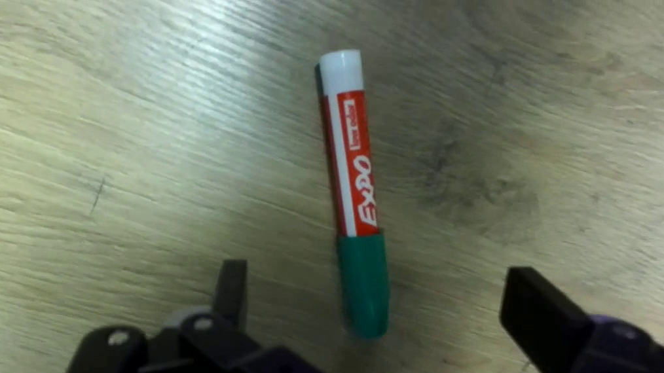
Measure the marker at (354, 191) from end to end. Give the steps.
Real size ≈ 13.3 cm
Edge pixels: (338, 50), (371, 338)
Apparent size = √((371 − 338)² + (338 − 50)²) = 290 px
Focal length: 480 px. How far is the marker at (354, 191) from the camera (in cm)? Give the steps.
Depth = focal length × real size / apparent size = 480 × 13.3 / 290 = 22.0 cm
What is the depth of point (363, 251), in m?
0.218
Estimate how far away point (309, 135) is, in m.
0.224
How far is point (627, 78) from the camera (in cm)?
24.3
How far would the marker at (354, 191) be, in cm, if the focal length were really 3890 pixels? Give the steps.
Depth = focal length × real size / apparent size = 3890 × 13.3 / 290 = 178.4 cm
